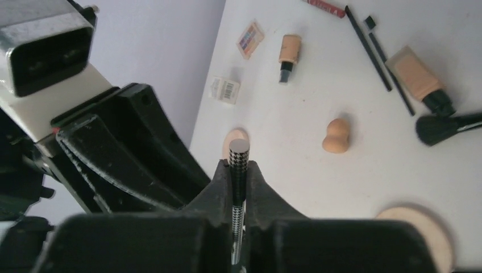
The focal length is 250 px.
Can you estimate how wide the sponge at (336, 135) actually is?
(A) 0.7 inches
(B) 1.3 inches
B
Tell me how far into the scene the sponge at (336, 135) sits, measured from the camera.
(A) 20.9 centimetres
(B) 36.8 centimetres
B
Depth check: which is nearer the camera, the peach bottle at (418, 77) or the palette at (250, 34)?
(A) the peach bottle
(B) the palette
A
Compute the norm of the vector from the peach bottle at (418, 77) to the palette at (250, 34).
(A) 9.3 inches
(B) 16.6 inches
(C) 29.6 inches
B
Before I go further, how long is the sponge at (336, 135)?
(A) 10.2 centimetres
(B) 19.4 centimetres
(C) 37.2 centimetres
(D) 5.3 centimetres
D
